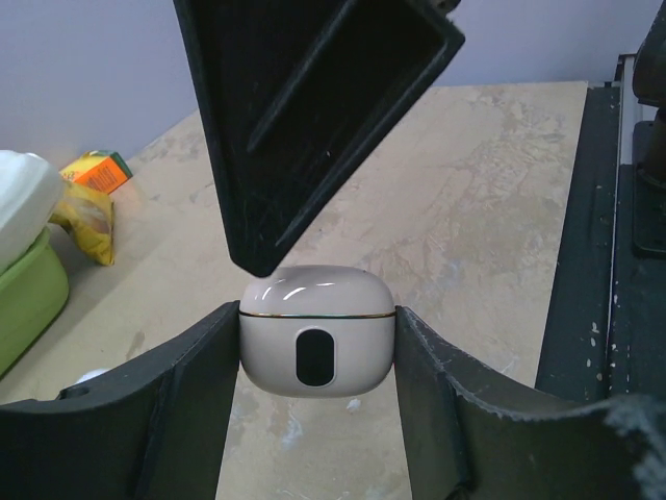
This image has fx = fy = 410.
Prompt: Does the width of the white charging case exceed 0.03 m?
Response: yes

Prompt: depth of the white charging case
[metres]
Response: 0.128 m

